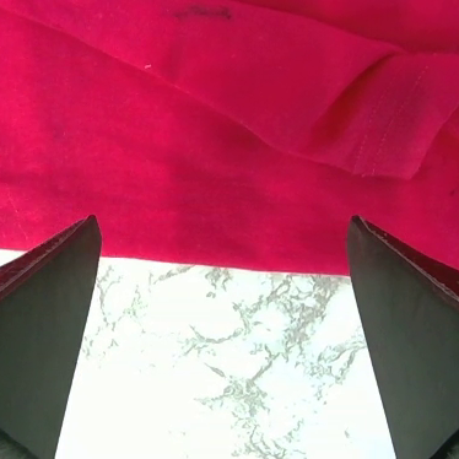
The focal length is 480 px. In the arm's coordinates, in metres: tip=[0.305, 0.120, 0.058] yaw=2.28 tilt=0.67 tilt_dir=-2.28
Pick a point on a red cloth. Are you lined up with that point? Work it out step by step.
Red cloth: at (217, 60)
Where the gripper would land if lowered vertically: (235, 195)
Offset right in the picture: about -0.006 m
Offset up in the picture: about 0.051 m
Picture right, in the arm's axes = (cos(yaw), sin(yaw)) = (cos(2.28), sin(2.28)) = (-0.651, 0.759)
Picture up, in the arm's axes = (-sin(yaw), cos(yaw)) = (-0.759, -0.651)
Move = offset right * picture right + offset up * picture up = -0.006 * (-0.651, 0.759) + 0.051 * (-0.759, -0.651) = (-0.035, -0.038) m
New position = tip + move = (0.305, 0.120) + (-0.035, -0.038) = (0.270, 0.082) m
Distance to move = sqrt((-0.035)^2 + (-0.038)^2) = 0.052 m
Lined up (within 0.02 m)? 0.052 >= 0.02, so no
